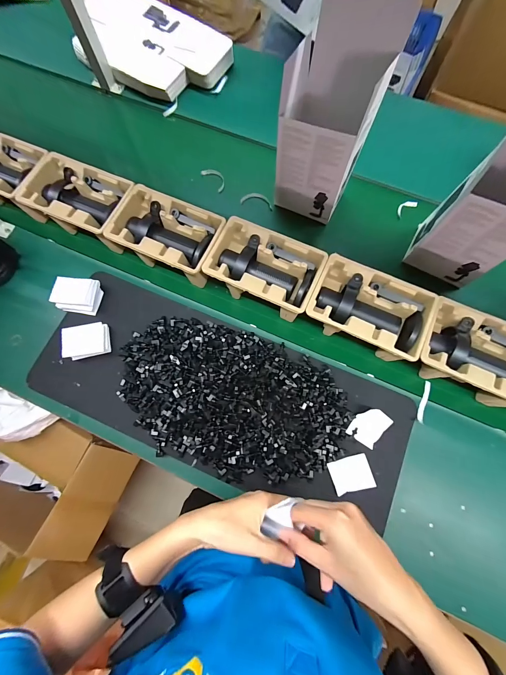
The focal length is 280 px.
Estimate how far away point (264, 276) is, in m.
0.56
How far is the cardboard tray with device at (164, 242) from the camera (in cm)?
63.8
